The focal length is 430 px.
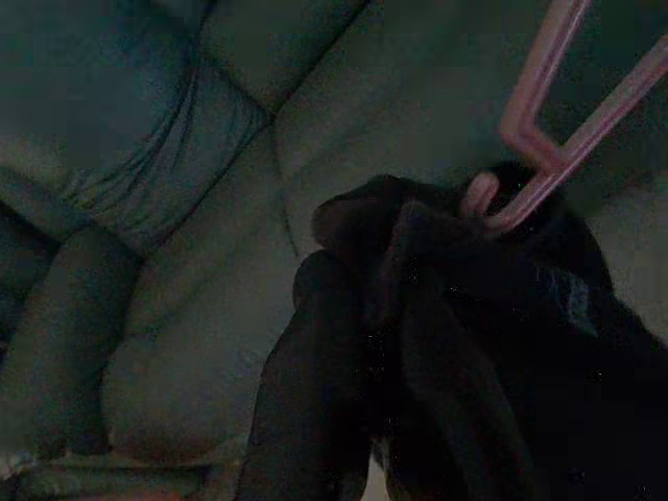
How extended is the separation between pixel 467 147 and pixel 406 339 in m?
0.442

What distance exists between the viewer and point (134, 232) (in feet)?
3.183

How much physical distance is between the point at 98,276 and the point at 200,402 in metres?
0.436

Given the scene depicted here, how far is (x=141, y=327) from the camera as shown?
33.49 inches

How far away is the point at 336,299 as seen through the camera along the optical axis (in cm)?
7.3

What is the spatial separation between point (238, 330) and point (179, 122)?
505mm

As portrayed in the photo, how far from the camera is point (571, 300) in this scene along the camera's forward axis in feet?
0.382

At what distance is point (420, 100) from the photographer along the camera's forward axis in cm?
50.6

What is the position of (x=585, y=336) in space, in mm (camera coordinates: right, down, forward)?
(68, 23, 115)

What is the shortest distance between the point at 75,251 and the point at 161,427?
479 mm

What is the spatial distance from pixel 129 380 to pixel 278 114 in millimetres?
575

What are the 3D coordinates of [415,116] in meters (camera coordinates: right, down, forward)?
(0.093, -0.160, 0.501)

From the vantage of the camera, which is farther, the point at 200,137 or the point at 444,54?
the point at 200,137

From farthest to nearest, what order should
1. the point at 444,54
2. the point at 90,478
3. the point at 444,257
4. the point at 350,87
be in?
the point at 90,478
the point at 350,87
the point at 444,54
the point at 444,257

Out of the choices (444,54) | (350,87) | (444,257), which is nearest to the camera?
(444,257)

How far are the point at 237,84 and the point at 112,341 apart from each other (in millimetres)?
585

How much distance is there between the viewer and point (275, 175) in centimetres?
71.5

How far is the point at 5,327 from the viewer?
985 mm

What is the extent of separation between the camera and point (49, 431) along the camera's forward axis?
0.710 meters

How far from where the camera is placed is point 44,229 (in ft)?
3.261

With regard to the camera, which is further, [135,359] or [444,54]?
[135,359]

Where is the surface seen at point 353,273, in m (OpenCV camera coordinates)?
(0.003, 0.004, 0.081)

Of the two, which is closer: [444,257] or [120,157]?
[444,257]
